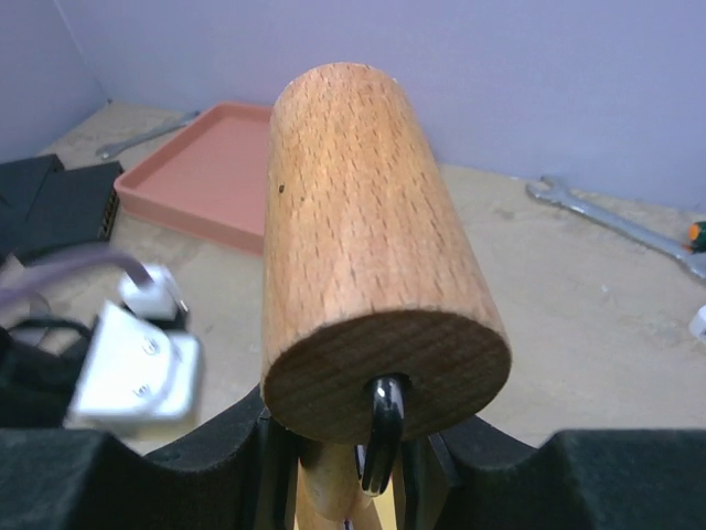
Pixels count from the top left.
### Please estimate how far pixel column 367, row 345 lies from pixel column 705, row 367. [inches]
18.1

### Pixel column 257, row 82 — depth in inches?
26.7

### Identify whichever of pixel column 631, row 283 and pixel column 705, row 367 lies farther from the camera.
pixel column 631, row 283

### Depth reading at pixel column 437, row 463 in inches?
2.7

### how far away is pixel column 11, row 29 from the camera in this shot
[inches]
27.5

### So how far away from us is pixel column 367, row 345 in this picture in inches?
2.0

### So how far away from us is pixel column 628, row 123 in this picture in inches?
19.3

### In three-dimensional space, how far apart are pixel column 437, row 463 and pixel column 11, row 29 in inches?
35.2

